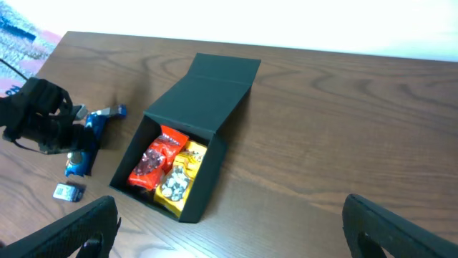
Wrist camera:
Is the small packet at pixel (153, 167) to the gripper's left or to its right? left
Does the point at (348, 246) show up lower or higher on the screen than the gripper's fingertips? lower
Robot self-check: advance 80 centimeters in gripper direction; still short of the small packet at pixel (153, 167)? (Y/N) N
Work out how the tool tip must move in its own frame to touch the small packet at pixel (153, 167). left 16.1 centimeters, down 21.5 centimeters, forward 34.8 centimeters
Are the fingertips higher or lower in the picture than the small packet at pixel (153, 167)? lower
